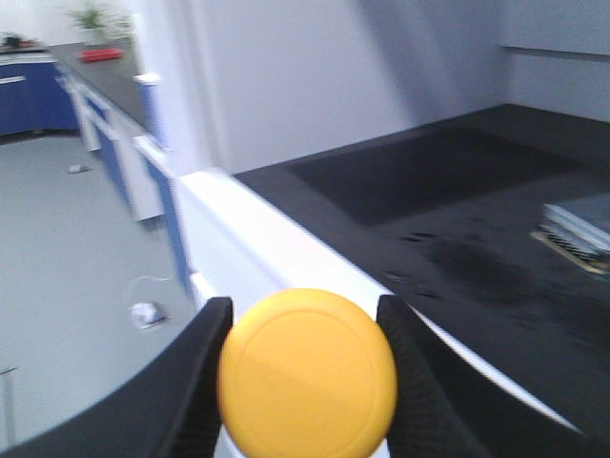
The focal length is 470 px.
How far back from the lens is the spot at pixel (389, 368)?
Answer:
9.6 cm
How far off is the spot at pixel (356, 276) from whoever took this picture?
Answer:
47.4 cm
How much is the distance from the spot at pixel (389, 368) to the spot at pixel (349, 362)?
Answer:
0.8 cm
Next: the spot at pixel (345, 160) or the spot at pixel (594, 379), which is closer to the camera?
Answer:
the spot at pixel (594, 379)
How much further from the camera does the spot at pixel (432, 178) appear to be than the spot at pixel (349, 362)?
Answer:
57.4 cm
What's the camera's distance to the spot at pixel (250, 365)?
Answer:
9.5 cm
